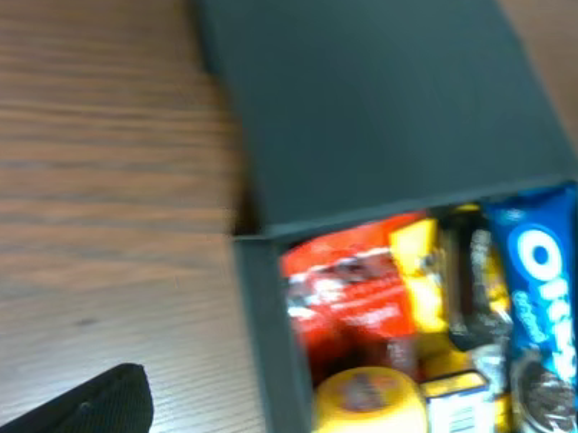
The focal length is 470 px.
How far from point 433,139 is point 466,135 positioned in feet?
0.073

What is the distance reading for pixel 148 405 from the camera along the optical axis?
4.05 inches

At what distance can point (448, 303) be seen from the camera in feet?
0.844

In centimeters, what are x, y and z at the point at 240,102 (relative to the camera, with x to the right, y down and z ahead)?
(-2.0, -4.9, 20.8)

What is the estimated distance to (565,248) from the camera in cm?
24.7

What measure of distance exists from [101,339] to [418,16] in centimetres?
24.4

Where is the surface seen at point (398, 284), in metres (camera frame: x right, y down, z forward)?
(0.061, 0.038, 0.255)

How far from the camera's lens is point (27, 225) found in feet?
0.790

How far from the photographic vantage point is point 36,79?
24.3cm

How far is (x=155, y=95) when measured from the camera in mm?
259

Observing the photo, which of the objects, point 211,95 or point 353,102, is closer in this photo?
point 353,102

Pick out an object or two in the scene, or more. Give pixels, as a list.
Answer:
- container (268, 354)

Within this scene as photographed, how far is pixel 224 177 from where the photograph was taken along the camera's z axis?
270 millimetres

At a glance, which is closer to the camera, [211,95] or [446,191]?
[446,191]

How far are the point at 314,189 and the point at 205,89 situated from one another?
0.348 ft

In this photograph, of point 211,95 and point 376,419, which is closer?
point 376,419

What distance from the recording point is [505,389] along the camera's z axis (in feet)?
0.872

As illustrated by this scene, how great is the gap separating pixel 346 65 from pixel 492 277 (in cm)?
14.8
